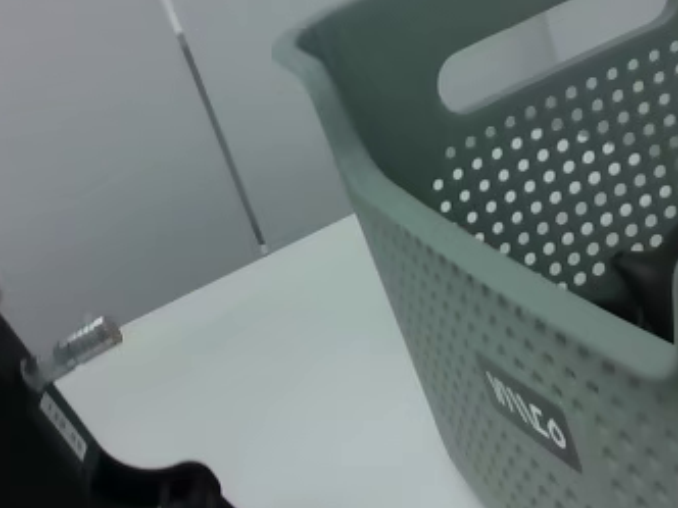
Prompt: is the spot at (309, 290) more distant from the lens than the spot at (325, 52)
Yes or no?
Response: Yes

Prompt: How far does the spot at (615, 180) lie from the point of view of this shot (inches)?
Response: 21.6 inches

Prompt: Quick check: how far is the spot at (470, 35) from the spot at (321, 202) (inches)?
Response: 16.2 inches

Prompt: Which sits closer to the camera, the spot at (321, 202) or the spot at (470, 35), in this frame?
Response: The spot at (470, 35)

Prompt: Find the distance between the spot at (45, 392) and the camera. Give it in inches.
Response: 13.9 inches

